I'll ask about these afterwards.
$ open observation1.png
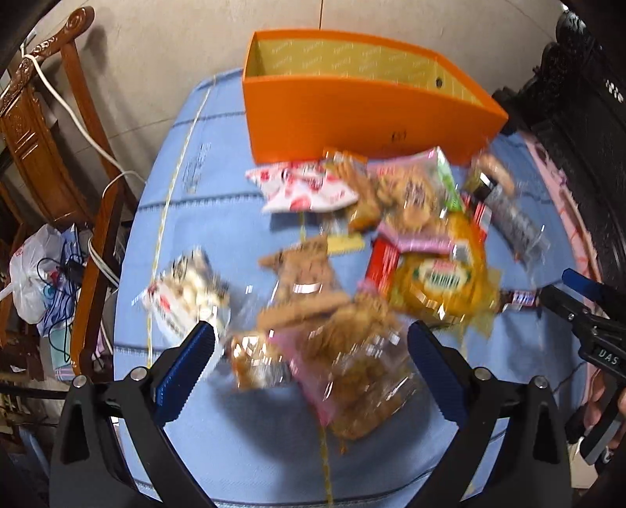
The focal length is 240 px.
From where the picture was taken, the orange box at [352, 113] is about 21.0 cm away.
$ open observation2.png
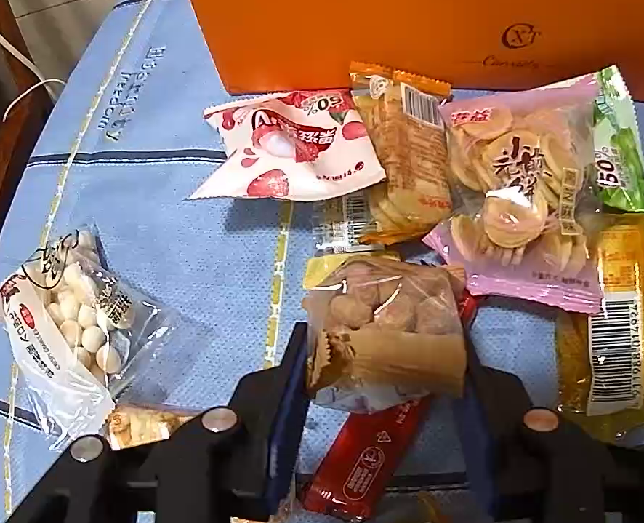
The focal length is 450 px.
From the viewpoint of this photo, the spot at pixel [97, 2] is 48.6 cm away.
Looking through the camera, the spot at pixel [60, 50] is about 57.3 cm away.
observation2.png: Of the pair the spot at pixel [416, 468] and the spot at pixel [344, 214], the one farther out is the spot at pixel [344, 214].
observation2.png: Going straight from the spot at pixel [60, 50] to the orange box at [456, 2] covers 66.3 cm.
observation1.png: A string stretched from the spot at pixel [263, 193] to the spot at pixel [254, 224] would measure 3.7 cm.
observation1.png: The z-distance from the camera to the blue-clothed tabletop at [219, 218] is 24.0 cm.
